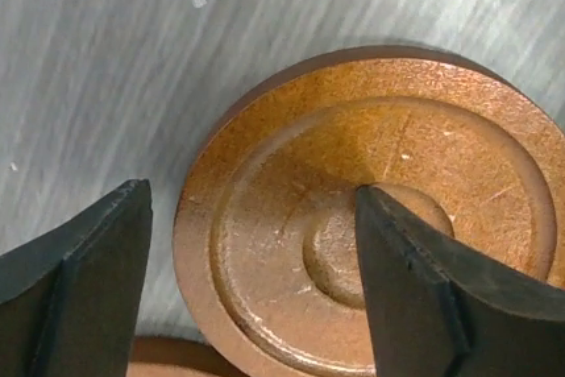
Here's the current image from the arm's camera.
### Please say if the coaster at (440, 137) is on the left or right of the tool.
Right.

